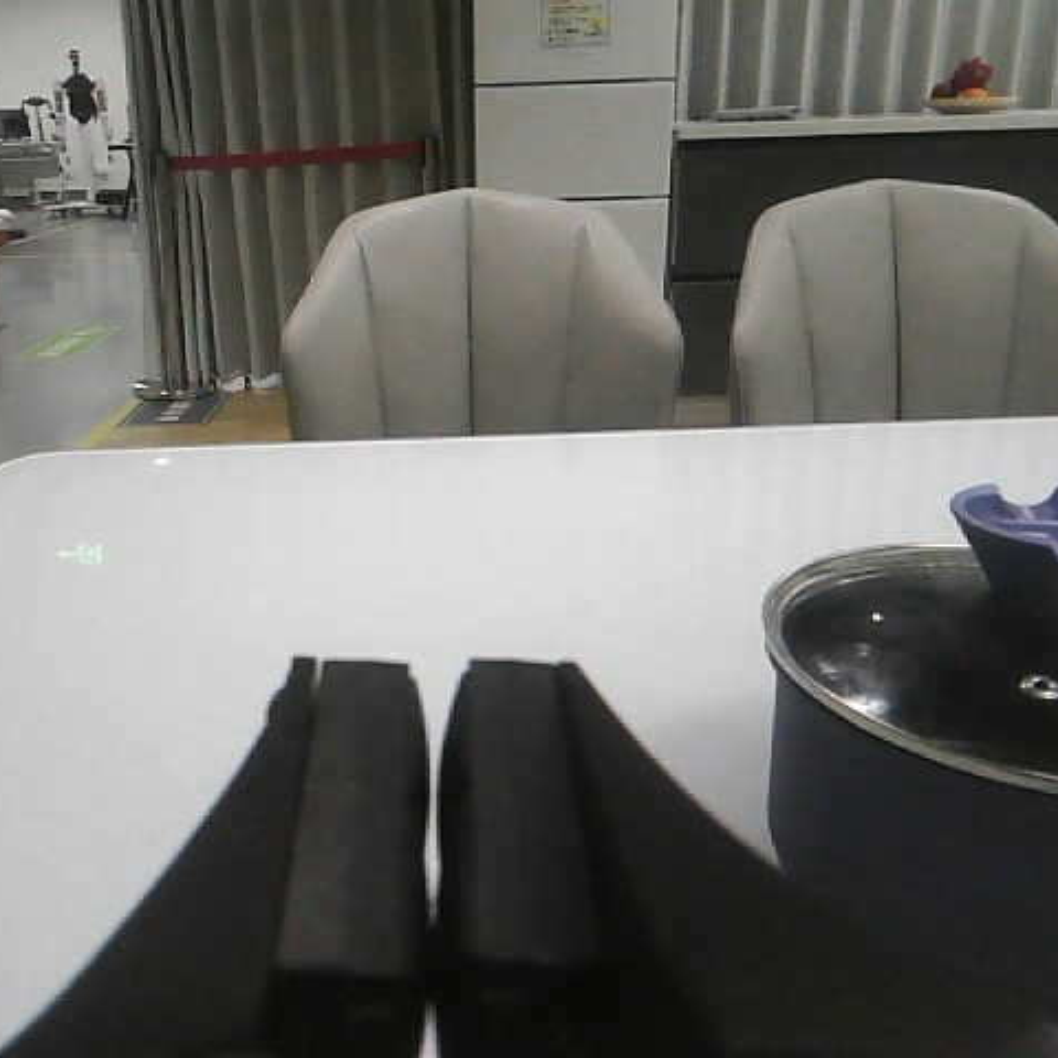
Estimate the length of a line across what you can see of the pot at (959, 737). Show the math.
Physical size ≈ 14.3 cm
Opposite edges: (956, 497), (956, 964)
Apparent size = 964 − 497 = 467 px
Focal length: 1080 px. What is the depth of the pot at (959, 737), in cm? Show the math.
Depth = focal length × physical size ÷ apparent size = 1080 × 14.3 ÷ 467 = 33.1 cm
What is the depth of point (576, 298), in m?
1.31
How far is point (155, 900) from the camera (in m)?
0.07
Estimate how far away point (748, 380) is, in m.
1.24
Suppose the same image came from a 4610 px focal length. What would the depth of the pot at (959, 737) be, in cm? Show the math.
Depth = focal length × physical size ÷ apparent size = 4610 × 14.3 ÷ 467 = 141.2 cm
